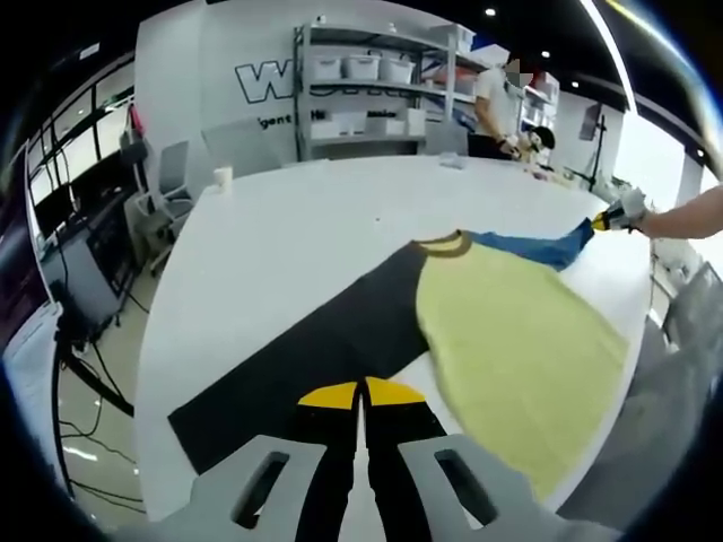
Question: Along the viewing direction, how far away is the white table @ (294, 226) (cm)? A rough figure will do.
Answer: 49

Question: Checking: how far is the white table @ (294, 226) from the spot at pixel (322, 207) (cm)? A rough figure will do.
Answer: 11

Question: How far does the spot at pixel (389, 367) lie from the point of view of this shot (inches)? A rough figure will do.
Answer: 10

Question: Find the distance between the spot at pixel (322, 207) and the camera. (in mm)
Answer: 567

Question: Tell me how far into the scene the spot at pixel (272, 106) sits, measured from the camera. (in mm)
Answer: 1882

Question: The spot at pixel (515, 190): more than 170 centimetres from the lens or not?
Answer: No

